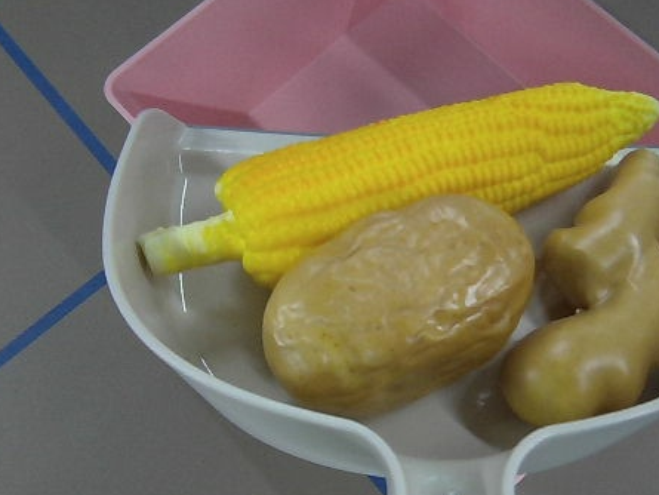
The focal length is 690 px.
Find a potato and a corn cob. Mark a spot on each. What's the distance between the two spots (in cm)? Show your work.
Potato: pixel (407, 301), depth ≈ 20.2 cm
Corn cob: pixel (513, 148), depth ≈ 22.5 cm
Difference across the image ≈ 6.1 cm
Depth difference = 22.5 - 20.2 = 2.3 cm
Distance = √(difference across the image² + depth difference²) = √(6.1² + 2.3²) = 6.5 cm
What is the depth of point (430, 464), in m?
0.153
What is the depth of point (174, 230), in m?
0.212
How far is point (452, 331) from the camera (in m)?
0.205
